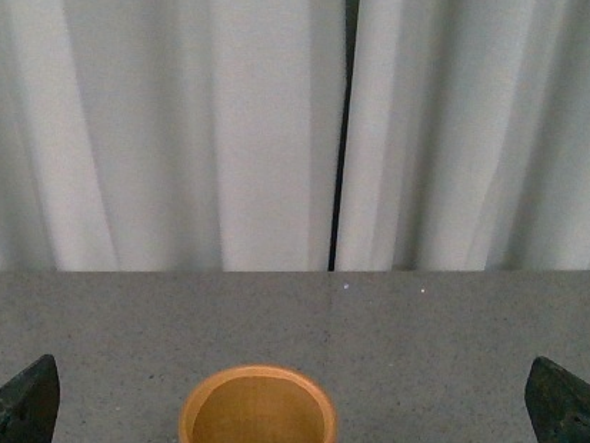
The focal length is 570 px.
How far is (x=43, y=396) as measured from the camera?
88 mm

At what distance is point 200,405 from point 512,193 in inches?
19.42

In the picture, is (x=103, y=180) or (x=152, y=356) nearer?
(x=152, y=356)

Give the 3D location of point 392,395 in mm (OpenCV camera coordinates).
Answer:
(82, 148, 489)

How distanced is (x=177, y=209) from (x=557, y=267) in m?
0.453

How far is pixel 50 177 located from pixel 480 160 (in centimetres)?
45.5

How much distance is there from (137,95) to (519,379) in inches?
17.39

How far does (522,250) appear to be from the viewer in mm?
727

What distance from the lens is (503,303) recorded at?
626 millimetres

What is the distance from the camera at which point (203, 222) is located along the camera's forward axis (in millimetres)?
656

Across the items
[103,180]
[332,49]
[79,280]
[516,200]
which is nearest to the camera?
[332,49]

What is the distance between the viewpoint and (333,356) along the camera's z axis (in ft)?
1.743

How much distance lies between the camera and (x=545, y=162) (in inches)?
26.41

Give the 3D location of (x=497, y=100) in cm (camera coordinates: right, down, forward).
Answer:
(19.4, -11.6, 57.7)

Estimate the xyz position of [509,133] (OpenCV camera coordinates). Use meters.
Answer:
(0.212, -0.087, 0.595)

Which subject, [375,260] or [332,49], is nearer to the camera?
[332,49]

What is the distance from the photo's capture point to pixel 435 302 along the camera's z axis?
0.620 metres

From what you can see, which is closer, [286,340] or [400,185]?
[286,340]

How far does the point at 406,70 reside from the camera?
558 mm

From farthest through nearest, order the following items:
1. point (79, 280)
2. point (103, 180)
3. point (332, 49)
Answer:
point (79, 280), point (103, 180), point (332, 49)

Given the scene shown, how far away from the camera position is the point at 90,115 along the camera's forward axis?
54.4cm

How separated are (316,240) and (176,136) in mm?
194

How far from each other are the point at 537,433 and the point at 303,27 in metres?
0.472
